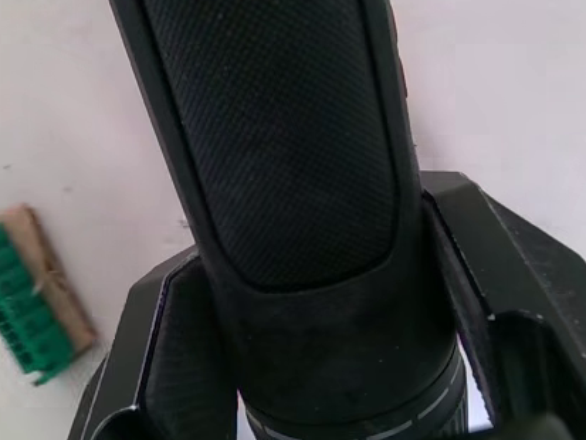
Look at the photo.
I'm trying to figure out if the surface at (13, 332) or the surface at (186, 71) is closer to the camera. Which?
The surface at (186, 71).
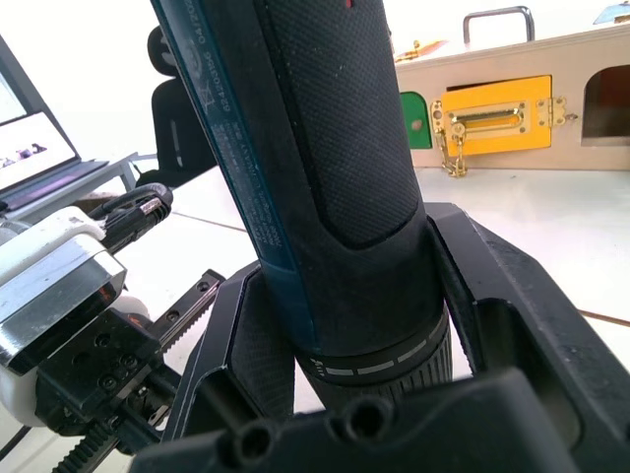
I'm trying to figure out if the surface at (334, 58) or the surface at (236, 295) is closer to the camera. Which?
The surface at (334, 58).
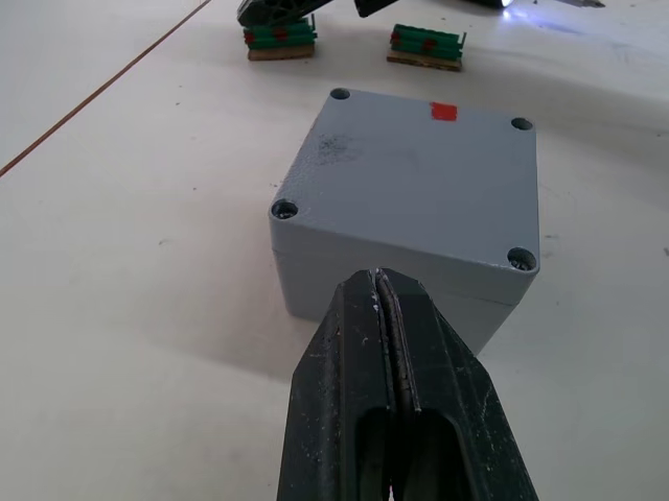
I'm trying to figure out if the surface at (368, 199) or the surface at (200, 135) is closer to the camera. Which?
The surface at (368, 199).
